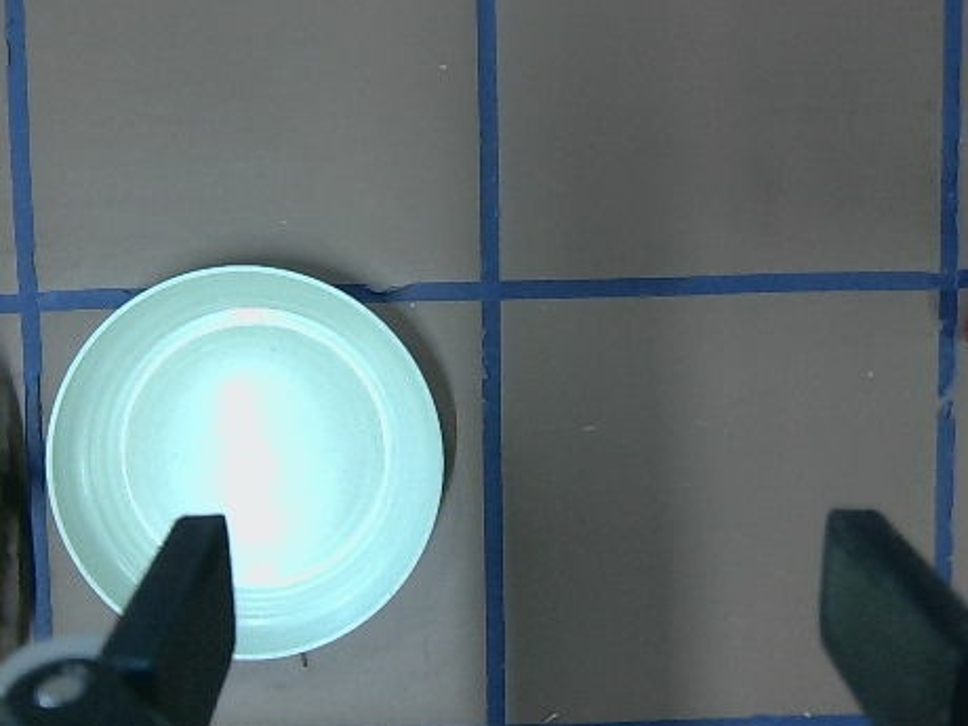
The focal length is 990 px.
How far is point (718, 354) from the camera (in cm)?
51.3
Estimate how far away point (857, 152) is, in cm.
50.7
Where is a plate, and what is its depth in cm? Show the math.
Position in the image: (243, 394)
Opposite edges: (61, 386), (430, 528)
Size in the image = sqrt((430 - 61)^2 + (528 - 386)^2) = 395 px
Real size: about 19.7 cm
Distance = focal length * real size / size in the image = 990 * 19.7 / 395 = 49.4 cm
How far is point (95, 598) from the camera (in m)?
0.52
